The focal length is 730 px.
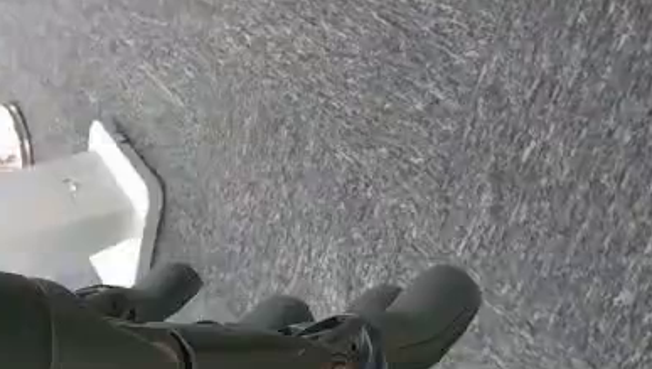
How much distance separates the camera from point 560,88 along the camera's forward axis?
1.840 feet

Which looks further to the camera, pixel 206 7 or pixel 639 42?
pixel 206 7

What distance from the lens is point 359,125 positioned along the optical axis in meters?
0.730

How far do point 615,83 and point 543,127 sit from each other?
0.065m

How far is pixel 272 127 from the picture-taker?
0.841 meters

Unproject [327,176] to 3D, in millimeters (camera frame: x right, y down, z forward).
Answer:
(0, -9, 781)

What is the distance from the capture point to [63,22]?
4.140ft

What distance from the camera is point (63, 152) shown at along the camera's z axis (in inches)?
53.71

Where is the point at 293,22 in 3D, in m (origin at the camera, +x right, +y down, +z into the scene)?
(-0.036, -0.172, 0.784)

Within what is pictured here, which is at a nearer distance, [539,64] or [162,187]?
[539,64]

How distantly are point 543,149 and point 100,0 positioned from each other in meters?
0.812

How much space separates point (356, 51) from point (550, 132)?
8.71 inches

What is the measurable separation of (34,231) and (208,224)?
0.251 meters

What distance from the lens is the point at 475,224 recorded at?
639mm

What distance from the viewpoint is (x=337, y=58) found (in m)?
0.740

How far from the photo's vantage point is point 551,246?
58.5 centimetres

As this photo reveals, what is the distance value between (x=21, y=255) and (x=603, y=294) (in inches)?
30.56

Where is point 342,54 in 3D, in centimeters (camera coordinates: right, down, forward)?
(1.5, -12.9, 73.4)

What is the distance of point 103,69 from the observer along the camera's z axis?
1.163 meters

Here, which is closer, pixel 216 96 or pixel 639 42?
pixel 639 42

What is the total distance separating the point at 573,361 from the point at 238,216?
1.539 ft
